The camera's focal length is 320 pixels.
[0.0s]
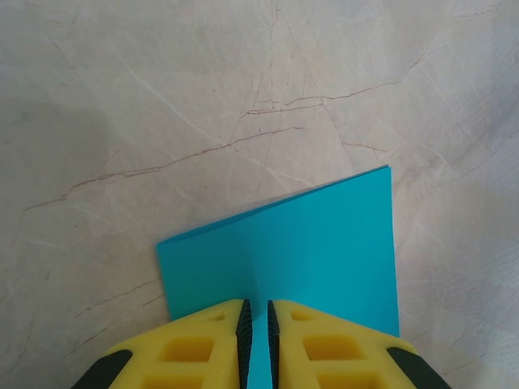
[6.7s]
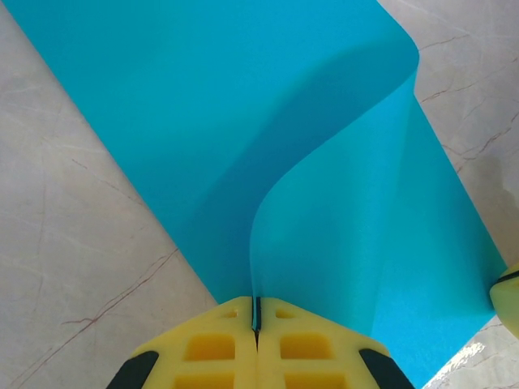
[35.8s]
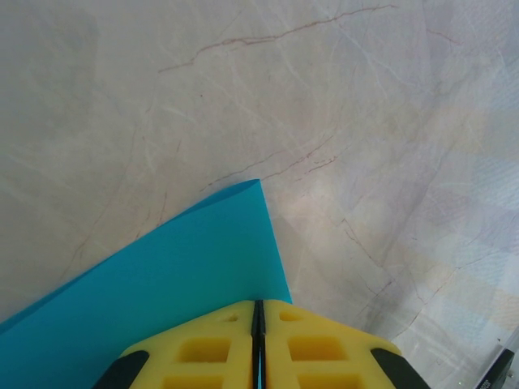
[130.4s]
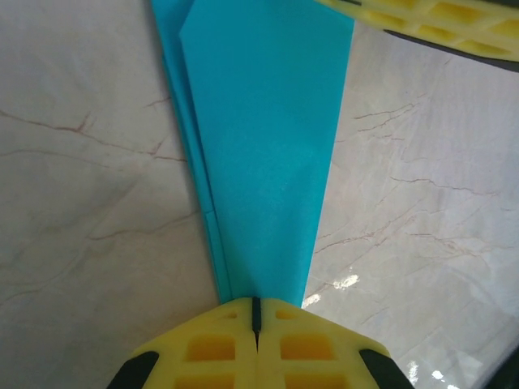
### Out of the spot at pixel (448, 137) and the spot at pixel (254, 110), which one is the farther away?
spot at pixel (448, 137)

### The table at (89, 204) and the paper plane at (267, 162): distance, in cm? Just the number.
4.3

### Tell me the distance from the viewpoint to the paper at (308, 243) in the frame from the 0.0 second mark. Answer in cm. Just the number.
10.5

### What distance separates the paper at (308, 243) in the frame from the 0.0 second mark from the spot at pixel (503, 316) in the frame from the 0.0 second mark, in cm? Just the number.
20.6

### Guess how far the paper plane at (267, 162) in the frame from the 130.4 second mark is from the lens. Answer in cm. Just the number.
8.3

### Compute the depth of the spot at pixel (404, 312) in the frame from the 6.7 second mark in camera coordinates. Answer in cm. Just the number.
11.0

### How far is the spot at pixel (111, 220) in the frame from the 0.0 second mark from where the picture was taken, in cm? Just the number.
7.1

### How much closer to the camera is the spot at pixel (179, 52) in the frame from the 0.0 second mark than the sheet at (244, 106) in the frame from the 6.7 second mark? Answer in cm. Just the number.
2.1

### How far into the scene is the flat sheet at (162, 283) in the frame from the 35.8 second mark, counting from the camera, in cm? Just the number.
6.9

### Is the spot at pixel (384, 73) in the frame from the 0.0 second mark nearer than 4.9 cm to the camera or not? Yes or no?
No.

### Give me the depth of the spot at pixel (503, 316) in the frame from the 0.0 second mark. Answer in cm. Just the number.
22.1

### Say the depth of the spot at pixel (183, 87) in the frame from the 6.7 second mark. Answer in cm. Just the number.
9.2

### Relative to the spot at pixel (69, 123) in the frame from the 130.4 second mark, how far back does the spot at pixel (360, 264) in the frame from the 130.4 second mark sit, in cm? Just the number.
6.2

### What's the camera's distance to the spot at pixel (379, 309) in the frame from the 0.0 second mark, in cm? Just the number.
13.3

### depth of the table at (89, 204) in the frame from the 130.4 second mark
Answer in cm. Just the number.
6.4

